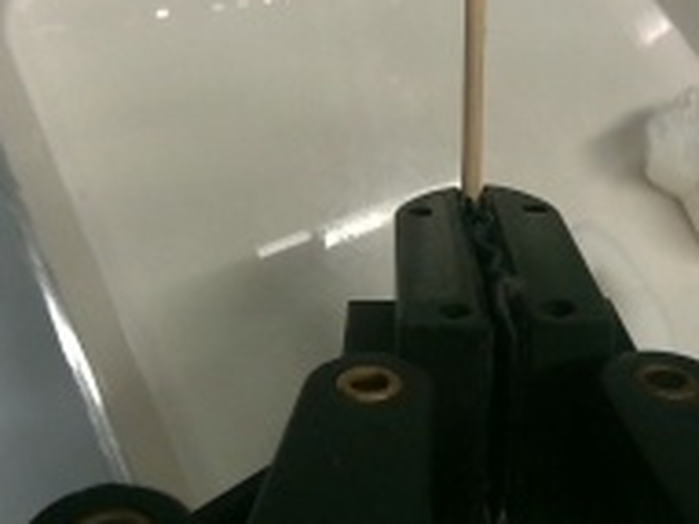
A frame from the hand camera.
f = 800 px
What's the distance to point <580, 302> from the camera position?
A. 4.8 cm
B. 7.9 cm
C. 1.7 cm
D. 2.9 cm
B
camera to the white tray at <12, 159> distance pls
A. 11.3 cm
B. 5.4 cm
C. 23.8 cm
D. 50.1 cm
A
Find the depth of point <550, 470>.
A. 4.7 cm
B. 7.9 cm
B
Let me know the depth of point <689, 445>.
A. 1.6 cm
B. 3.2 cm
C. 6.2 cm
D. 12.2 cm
C
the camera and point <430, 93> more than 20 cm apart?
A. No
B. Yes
A
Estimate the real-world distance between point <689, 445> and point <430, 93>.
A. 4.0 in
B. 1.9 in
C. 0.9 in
A
